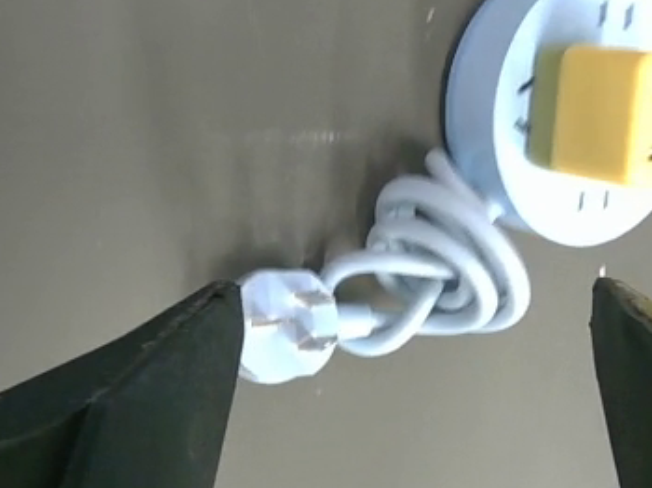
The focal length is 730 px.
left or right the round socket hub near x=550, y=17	right
